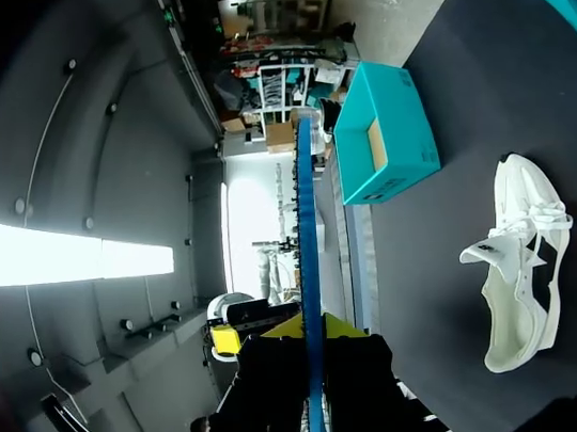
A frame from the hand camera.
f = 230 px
Query: What's the distance from my viewpoint to the surface at <145, 304> (meters)?
Result: From the look of it, the surface at <145, 304> is 2.81 meters from the camera.
Query: What's the distance from my viewpoint to the surface at <362, 179> (meters)?
Result: From the look of it, the surface at <362, 179> is 0.76 meters from the camera.
Query: What's the distance from my viewpoint to the surface at <316, 113> (meters)?
Result: From the look of it, the surface at <316, 113> is 2.79 meters from the camera.
